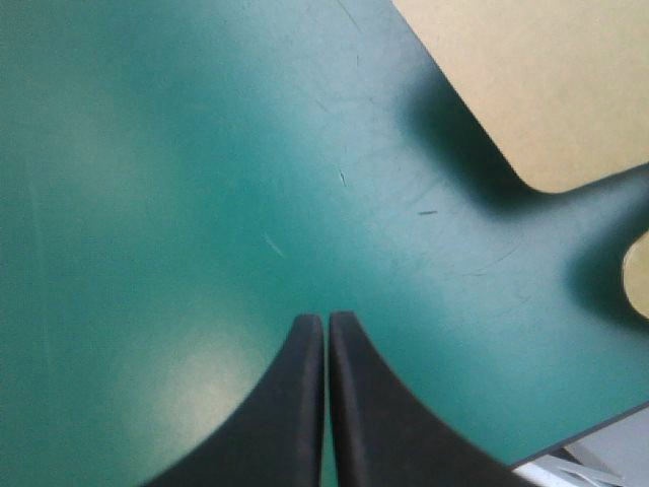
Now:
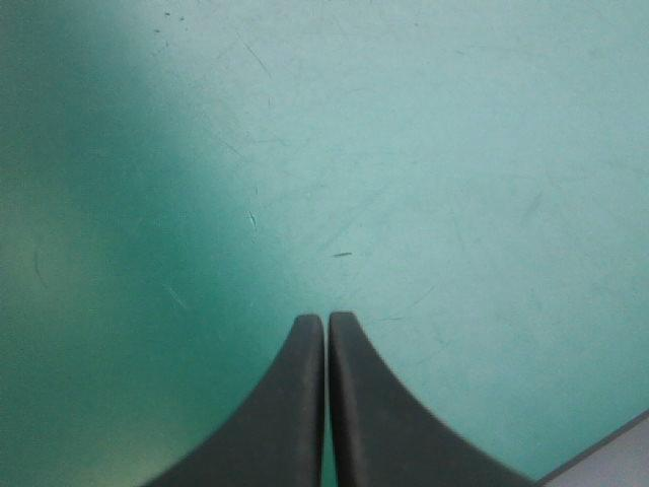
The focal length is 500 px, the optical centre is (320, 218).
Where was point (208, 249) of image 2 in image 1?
[300, 203]
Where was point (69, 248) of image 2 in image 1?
[175, 198]
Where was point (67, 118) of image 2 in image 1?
[164, 72]
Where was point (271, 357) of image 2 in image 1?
[360, 304]
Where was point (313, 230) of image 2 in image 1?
[400, 189]
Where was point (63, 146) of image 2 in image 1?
[163, 100]
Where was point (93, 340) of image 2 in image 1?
[202, 281]
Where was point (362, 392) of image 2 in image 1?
on the gripper
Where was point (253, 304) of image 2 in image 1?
[342, 256]
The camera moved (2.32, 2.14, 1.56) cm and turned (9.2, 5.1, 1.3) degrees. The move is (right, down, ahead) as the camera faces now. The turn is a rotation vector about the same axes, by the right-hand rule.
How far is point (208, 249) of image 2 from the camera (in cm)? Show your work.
In image 1: (300, 203)
Lens distortion: small
With the camera's turn undone = (300, 203) rotated by (-9.2, -5.1, -1.3) degrees = (255, 285)
Parallax in x = 255 - 208 = 47 px
Pixels from centre = 255 - 320 = -65 px
Depth = (focal length × move right - pixels from centre × move ahead) / parallax = (500 × 2.32 - (-65) × 1.56) / 47 = (1160 - (-101.4)) / 47 = 1261.4 / 47 = 26.8 cm
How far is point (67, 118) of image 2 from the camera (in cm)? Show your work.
In image 1: (164, 72)
Lens distortion: small
With the camera's turn undone = (164, 72) rotated by (-9.2, -5.1, -1.3) degrees = (117, 157)
Parallax in x = 117 - 67 = 50 px
Pixels from centre = 117 - 320 = -203 px
Depth = (focal length × move right - pixels from centre × move ahead) / parallax = (500 × 2.32 - (-203) × 1.56) / 50 = (1160 - (-316.68)) / 50 = 1476.68 / 50 = 29.5 cm
